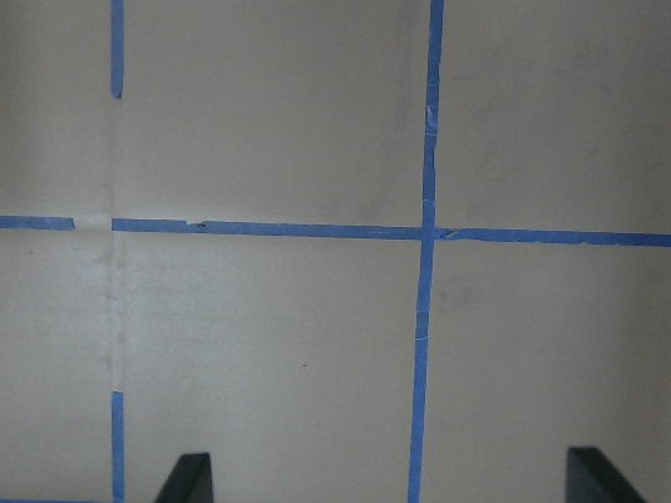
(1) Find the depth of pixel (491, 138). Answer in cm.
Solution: Around 44.9 cm
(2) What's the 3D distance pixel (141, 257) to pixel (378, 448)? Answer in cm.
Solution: Around 24.7 cm
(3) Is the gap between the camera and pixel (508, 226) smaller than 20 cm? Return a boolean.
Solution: False
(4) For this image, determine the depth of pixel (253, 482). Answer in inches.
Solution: Around 19.1 in
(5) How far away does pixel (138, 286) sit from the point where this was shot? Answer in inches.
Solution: Around 18.5 in
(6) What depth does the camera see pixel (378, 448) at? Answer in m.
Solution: Around 0.479 m
